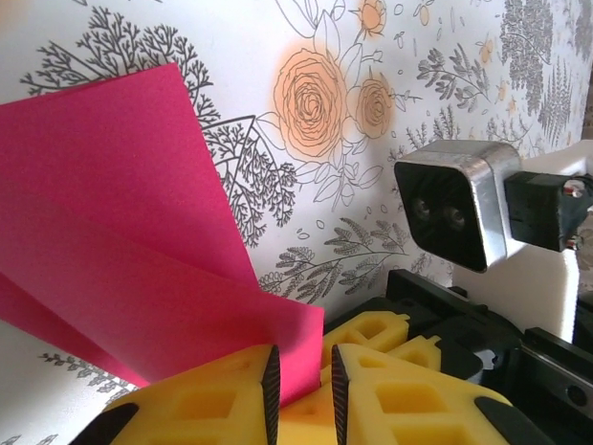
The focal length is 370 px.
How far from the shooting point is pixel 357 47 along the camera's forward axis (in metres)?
0.15

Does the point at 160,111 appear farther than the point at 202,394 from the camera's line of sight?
Yes

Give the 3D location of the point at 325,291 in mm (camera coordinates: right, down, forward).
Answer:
(13, 30, 161)

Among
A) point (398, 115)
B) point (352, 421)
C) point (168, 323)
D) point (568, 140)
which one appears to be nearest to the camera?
point (352, 421)

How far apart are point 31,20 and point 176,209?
0.163 feet

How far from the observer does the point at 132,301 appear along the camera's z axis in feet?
0.27

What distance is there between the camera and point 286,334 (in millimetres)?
93

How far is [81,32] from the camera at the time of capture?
0.278 ft

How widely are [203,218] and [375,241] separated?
4.09 inches

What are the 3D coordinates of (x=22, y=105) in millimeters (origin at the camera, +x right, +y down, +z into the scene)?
(-56, -24, 75)

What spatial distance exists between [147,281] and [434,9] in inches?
7.92

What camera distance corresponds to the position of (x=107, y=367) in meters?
0.10

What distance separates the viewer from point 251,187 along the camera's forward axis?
4.92 inches

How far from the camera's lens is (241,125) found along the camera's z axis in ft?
0.39

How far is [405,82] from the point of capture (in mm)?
185

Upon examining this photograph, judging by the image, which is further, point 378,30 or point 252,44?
point 378,30

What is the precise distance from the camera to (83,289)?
0.08m

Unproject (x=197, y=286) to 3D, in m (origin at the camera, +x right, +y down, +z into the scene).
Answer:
(-0.021, 0.014, 0.080)

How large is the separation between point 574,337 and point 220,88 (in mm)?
167

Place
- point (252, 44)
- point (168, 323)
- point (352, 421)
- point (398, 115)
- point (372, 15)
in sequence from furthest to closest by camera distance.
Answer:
1. point (398, 115)
2. point (372, 15)
3. point (252, 44)
4. point (168, 323)
5. point (352, 421)

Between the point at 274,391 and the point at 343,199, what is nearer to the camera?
the point at 274,391

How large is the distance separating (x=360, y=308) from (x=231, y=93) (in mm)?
98

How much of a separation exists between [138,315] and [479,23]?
0.27 m
